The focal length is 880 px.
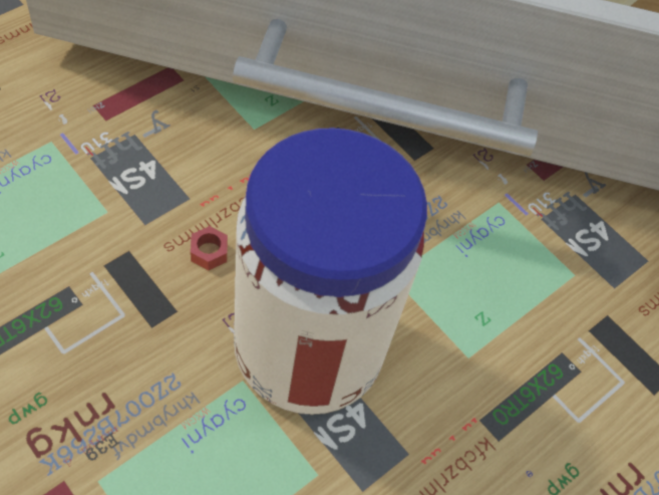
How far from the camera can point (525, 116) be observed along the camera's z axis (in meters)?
0.397

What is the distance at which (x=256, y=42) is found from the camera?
0.397 m

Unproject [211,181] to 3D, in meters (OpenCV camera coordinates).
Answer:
(-0.056, -0.031, 0.415)

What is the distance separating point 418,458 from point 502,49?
0.170 metres

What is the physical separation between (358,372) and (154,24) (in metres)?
0.189

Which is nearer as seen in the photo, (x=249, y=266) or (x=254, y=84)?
(x=249, y=266)

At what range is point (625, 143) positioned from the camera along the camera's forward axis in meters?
0.396

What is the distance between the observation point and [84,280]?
38.1 centimetres

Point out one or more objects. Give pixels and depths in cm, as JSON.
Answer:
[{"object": "nut", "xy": [206, 238], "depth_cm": 39.3}, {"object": "jar", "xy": [324, 266], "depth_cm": 26.5}]

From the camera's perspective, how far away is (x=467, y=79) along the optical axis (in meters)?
0.386

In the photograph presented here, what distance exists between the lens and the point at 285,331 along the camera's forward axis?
0.297m

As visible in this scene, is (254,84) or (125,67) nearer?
(254,84)

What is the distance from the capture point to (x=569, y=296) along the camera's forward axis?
0.402 meters

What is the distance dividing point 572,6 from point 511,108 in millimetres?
47

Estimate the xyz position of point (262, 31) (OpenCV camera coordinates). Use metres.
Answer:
(-0.030, -0.096, 0.391)

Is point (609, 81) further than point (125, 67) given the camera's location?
No

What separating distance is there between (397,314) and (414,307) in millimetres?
83

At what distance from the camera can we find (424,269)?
0.401m
